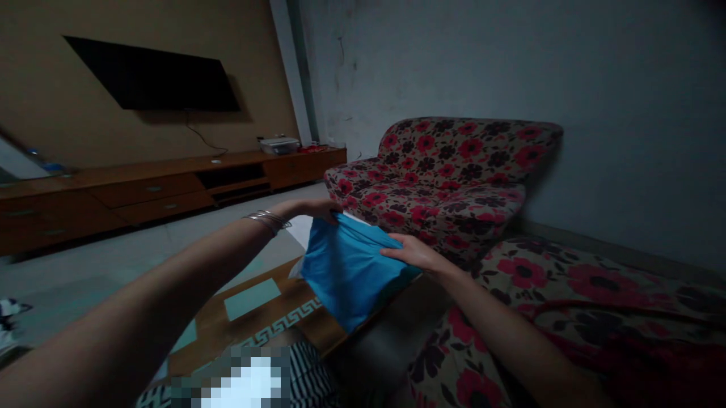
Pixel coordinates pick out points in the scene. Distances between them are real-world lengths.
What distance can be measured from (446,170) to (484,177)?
0.242 meters

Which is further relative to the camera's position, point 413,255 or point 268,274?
point 268,274

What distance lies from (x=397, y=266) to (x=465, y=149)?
119.1 centimetres

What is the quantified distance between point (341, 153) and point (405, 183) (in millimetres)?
1315

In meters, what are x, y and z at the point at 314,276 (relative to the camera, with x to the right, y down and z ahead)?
(-0.139, 0.237, 0.475)

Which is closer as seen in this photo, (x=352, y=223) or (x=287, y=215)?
(x=287, y=215)

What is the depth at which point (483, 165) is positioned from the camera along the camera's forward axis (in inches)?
42.14

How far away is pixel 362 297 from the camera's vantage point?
1.206 ft

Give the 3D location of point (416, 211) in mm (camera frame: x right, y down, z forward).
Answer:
(268, 12, 941)

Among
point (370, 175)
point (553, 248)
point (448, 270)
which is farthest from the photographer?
point (370, 175)

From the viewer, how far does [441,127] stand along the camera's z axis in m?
1.194

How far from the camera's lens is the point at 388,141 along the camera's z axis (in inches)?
56.53

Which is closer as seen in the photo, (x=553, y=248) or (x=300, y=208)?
(x=300, y=208)

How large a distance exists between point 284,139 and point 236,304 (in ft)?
7.227

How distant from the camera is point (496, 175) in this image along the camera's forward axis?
1.036 m

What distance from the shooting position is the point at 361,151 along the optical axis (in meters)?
2.029

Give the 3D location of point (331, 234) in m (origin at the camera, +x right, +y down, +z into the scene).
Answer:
(-0.082, 0.078, 0.424)

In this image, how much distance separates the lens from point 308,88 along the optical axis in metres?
1.951

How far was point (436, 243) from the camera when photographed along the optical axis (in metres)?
0.942

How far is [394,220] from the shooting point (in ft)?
3.384

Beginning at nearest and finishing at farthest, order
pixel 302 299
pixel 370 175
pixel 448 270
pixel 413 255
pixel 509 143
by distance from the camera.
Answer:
pixel 448 270 < pixel 413 255 < pixel 302 299 < pixel 509 143 < pixel 370 175

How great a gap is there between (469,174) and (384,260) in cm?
112.8

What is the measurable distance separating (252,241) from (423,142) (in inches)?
54.61
